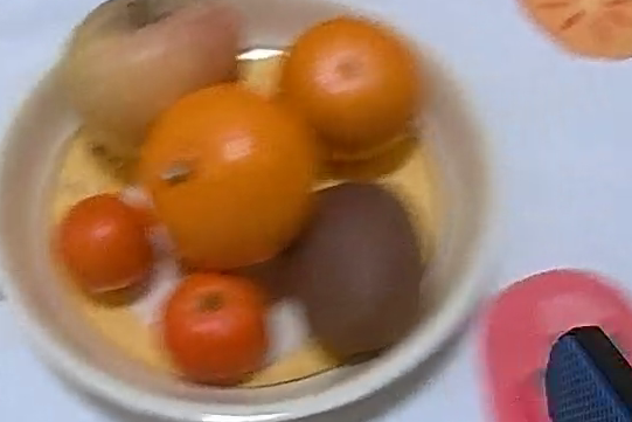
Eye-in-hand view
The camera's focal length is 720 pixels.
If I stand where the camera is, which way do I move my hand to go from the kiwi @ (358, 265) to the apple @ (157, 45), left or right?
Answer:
left
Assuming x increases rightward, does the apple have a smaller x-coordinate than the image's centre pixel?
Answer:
yes
